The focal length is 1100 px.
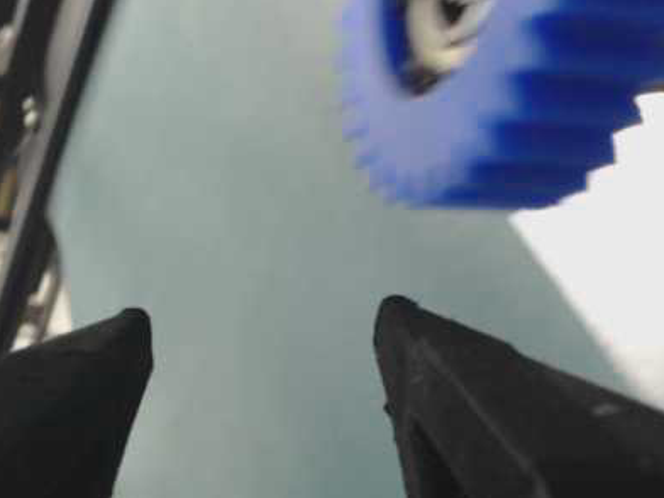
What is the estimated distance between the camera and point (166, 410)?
404mm

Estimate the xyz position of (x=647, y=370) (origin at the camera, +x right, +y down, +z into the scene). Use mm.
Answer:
(49, 19, 174)

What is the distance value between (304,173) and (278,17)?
0.068 meters

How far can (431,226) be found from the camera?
27.0cm

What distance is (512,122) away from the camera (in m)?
0.124

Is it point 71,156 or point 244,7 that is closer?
point 244,7

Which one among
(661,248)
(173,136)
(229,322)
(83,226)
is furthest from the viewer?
(83,226)

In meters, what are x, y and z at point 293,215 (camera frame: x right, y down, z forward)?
(-0.012, -0.010, 0.339)

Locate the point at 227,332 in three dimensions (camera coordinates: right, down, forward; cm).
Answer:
(-3.5, 2.8, 36.7)

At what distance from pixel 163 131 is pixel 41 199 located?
0.582ft

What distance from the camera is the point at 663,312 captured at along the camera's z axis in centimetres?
17.4

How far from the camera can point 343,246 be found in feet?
1.009

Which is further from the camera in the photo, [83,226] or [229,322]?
[83,226]

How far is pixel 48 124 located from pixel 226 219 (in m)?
0.259

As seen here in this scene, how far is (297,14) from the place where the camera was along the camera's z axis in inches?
14.33

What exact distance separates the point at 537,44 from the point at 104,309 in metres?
0.397

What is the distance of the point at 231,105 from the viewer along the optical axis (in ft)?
1.311

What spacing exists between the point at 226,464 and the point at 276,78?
0.421 feet

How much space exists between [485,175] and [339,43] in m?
0.210

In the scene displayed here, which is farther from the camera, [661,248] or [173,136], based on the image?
[173,136]

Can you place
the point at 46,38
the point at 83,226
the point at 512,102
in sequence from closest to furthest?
the point at 512,102 < the point at 83,226 < the point at 46,38

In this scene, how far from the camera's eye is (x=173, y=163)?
1.460 ft

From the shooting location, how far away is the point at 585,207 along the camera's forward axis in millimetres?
201
